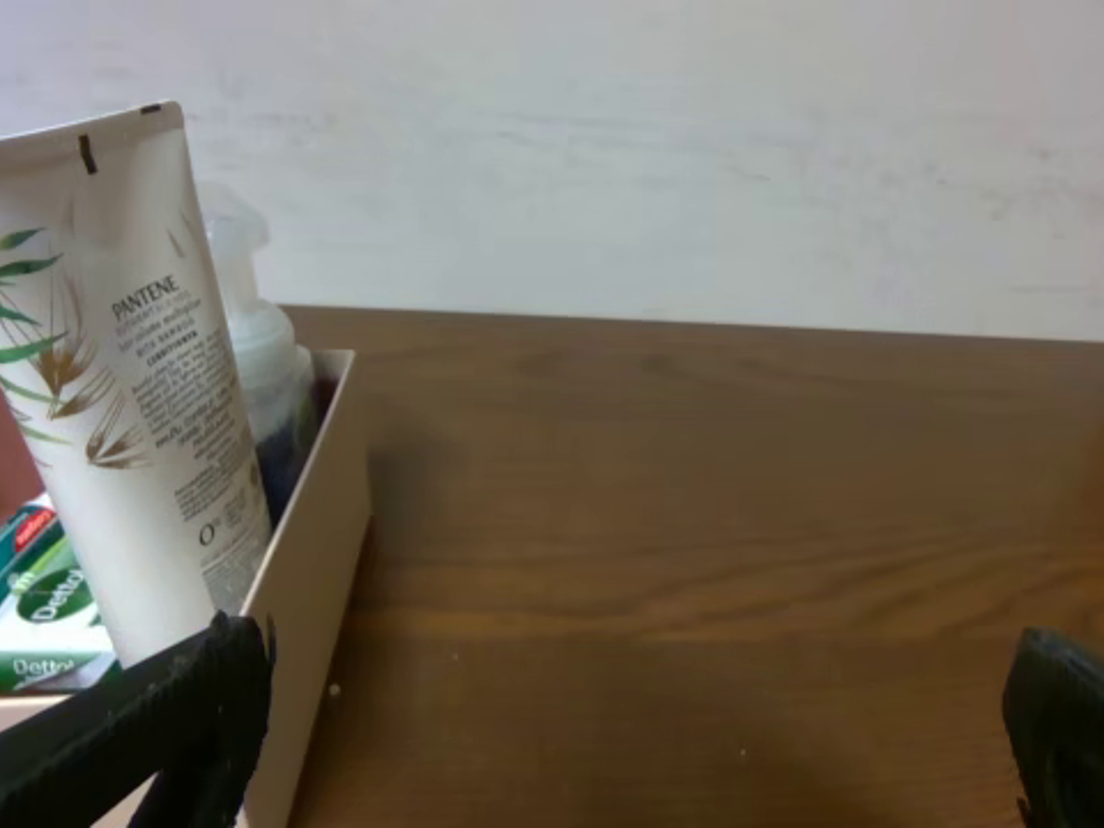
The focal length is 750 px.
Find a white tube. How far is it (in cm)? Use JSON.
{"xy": [60, 205], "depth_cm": 15.9}
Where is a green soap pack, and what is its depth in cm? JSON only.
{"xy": [40, 652], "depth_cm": 26.0}
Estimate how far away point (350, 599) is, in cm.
33.1
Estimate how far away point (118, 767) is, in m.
0.069
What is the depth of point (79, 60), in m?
0.500
